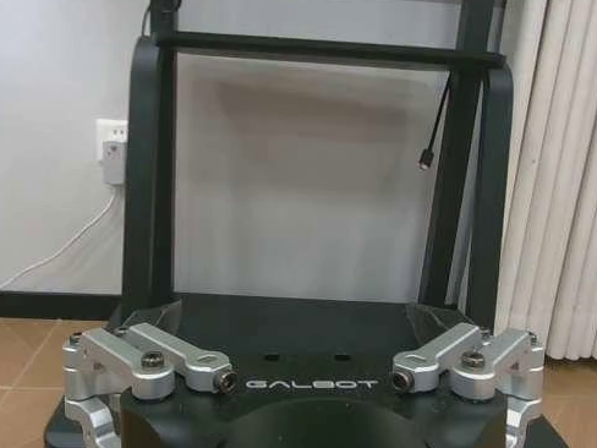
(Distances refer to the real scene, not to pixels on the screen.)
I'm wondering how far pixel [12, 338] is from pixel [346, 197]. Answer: 73.5 centimetres.
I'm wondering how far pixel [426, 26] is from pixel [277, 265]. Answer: 56.8 centimetres.
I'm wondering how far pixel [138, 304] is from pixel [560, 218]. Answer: 76.0 centimetres.
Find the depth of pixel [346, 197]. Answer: 101.3 centimetres.
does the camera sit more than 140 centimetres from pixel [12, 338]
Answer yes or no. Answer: No.
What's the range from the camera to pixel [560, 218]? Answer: 90.9 centimetres.
